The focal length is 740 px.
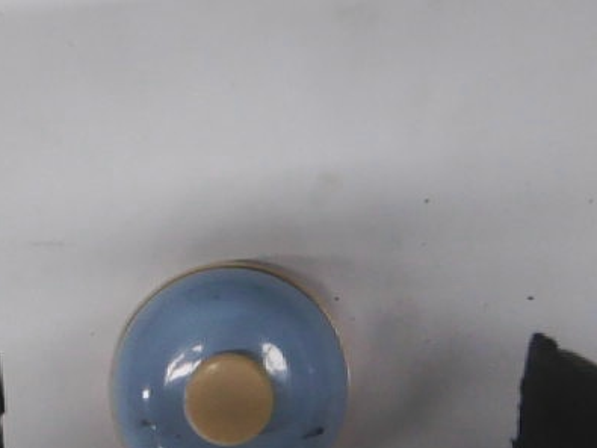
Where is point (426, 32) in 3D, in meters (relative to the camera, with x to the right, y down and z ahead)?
(0.038, -0.058, 0.227)

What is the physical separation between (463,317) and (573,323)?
0.03 m

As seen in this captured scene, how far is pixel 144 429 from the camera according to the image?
17.2 cm

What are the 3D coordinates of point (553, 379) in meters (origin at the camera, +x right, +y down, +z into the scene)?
(0.032, 0.020, 0.096)

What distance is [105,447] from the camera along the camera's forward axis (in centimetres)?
20.2

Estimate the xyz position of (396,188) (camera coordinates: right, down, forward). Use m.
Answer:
(0.029, -0.010, 0.219)

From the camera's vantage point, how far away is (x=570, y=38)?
23.0 cm

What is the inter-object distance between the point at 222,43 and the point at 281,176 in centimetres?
4.4

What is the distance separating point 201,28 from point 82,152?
51 mm

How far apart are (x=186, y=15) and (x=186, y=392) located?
0.378 feet

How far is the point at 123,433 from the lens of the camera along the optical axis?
0.18 meters

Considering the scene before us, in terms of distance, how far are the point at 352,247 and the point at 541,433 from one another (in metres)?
0.12

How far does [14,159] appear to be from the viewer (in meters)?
0.21

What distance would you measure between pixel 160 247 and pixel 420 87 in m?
0.09

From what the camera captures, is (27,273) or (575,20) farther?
(575,20)

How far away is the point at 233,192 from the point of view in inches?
8.48

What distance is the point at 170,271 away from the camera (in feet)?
0.69

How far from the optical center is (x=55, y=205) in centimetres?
21.0

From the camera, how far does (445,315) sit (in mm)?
215
